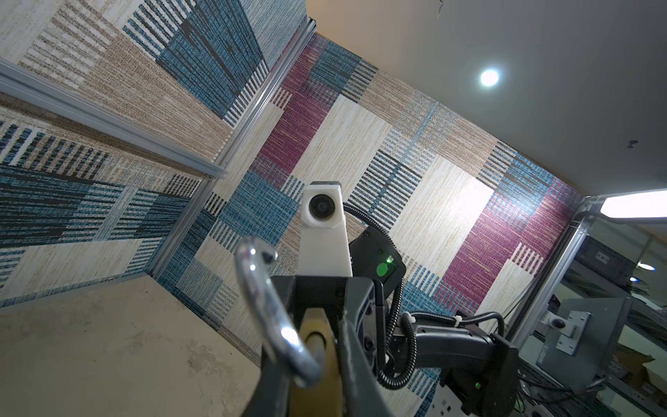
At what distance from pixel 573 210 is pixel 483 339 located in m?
0.641

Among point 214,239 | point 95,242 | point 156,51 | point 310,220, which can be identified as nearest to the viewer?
point 310,220

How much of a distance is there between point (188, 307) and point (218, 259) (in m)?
0.180

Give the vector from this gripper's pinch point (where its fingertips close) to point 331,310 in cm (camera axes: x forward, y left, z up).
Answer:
(8.9, -1.0, -2.9)

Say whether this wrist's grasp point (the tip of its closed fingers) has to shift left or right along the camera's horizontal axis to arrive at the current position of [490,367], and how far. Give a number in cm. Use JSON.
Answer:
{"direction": "right", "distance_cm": 25.8}

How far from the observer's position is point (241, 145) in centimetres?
80.0

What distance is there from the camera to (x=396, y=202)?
2.414 ft

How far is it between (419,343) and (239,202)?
64.9cm

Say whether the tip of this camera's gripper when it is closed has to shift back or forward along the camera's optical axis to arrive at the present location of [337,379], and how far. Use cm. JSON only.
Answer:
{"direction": "back", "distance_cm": 2.8}

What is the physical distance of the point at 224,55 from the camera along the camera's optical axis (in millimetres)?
573

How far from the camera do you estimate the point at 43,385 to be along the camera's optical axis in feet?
1.195

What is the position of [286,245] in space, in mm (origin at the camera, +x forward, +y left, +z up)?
(762, 110, -134)

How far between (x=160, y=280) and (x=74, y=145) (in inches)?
20.61

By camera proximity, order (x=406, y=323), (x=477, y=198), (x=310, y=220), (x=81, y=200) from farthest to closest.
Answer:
(x=477, y=198) → (x=81, y=200) → (x=406, y=323) → (x=310, y=220)

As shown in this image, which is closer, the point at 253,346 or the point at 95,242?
the point at 95,242

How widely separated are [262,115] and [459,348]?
0.775m

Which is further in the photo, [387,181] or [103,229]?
[387,181]

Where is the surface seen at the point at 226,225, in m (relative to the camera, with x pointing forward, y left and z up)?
(0.786, 0.314, -0.075)

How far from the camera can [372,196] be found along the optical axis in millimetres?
744

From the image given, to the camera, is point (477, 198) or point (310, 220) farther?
point (477, 198)

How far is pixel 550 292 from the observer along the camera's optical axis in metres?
0.666

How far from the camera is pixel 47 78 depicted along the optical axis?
331 millimetres

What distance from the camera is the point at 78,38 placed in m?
0.336

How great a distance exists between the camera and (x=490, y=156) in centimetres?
72.2

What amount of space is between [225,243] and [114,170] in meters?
0.363

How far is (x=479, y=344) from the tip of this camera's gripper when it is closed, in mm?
381

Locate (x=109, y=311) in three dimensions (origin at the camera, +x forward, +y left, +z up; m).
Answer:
(0.542, 0.487, -0.239)
